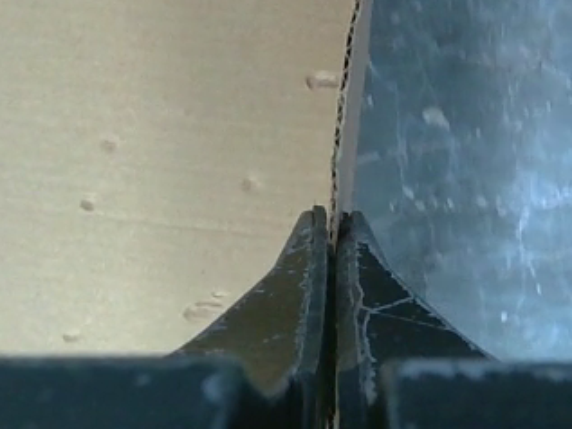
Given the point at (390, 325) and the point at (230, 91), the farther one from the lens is the point at (230, 91).
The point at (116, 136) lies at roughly 221 mm from the camera.
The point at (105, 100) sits 218 mm from the camera.
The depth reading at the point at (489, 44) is 207 mm.
